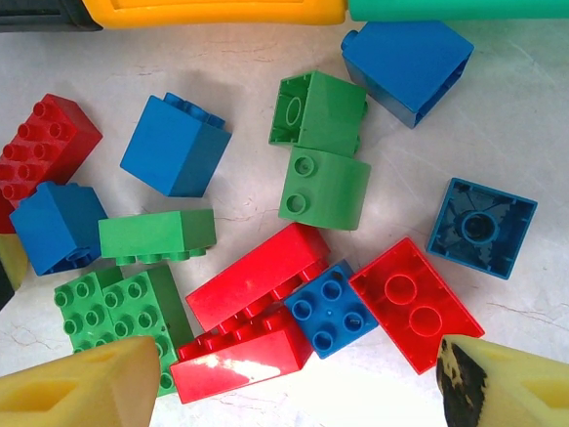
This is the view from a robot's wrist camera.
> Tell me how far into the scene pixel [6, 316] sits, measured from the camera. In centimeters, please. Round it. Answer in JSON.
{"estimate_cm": 26}
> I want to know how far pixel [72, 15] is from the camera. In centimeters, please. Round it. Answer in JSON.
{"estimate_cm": 19}
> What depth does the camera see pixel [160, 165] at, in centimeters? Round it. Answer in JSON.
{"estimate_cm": 18}
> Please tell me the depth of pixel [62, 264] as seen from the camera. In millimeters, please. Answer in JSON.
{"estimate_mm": 216}
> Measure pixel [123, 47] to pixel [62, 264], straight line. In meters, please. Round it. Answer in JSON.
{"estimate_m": 0.13}
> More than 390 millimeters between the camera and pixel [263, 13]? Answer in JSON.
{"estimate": false}
